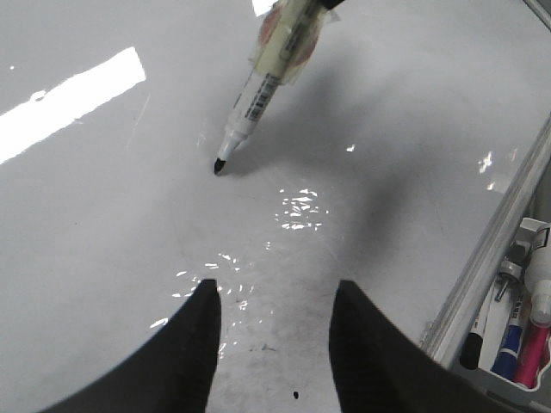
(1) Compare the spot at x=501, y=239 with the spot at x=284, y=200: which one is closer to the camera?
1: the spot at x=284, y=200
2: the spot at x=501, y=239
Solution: 1
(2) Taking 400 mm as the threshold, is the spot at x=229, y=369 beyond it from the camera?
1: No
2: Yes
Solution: 1
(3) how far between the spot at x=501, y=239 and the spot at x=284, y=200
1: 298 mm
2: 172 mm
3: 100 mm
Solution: 2
